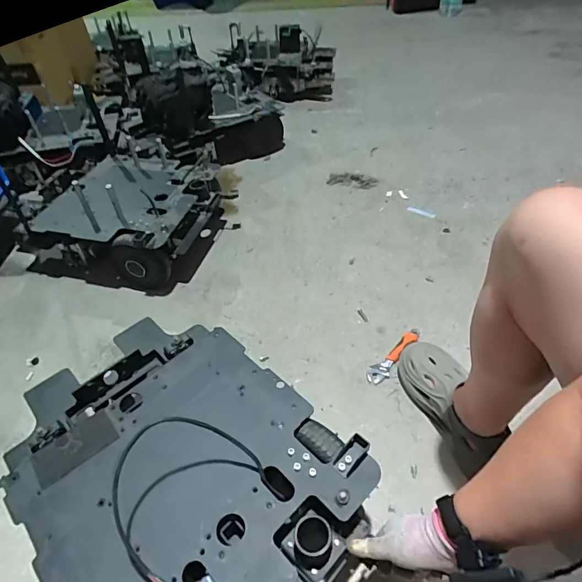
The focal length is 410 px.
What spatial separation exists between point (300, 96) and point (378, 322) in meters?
1.13

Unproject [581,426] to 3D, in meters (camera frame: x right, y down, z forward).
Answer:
(0.257, 0.120, 0.364)

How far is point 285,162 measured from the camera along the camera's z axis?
60.00 inches

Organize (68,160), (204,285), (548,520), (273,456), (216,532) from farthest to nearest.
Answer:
(68,160) → (204,285) → (273,456) → (216,532) → (548,520)

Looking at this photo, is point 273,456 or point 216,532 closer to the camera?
point 216,532

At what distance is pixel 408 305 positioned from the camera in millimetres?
1051

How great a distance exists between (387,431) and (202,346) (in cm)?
41.3

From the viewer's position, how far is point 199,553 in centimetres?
54.4

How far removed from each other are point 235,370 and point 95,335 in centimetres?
47.9

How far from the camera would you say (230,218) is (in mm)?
1297

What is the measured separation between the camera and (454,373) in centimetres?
82.4

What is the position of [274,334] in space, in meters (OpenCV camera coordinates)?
(-0.041, 0.107, 1.000)

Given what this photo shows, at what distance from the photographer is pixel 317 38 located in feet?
5.41

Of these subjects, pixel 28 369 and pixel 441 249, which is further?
pixel 441 249

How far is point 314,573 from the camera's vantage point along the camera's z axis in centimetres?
55.3

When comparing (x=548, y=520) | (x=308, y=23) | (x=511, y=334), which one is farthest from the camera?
(x=308, y=23)

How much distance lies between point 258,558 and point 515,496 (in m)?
0.33

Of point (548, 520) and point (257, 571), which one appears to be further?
point (257, 571)

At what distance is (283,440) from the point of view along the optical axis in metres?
0.65

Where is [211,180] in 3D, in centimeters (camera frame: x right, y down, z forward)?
(-22.3, -30.9, 114.8)

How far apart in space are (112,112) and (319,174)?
2.508ft

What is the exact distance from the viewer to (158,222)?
3.420 ft

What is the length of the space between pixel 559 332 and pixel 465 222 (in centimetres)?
88.8
